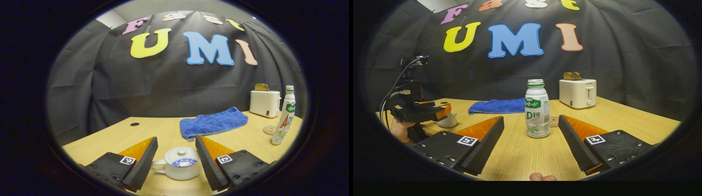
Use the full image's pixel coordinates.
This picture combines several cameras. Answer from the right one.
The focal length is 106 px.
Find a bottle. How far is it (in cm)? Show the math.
Position in the image: (537, 109)
Edge pixels: (524, 109), (549, 107)
Apparent span = sqrt((549 - 524)**2 + (109 - 107)**2) = 25 px
Actual span ~ 5.9 cm
Depth = focal length * actual span / apparent span = 106 * 5.9 / 25 = 25.0 cm
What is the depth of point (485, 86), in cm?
66.7
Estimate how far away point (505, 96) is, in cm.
67.2
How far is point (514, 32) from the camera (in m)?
0.611
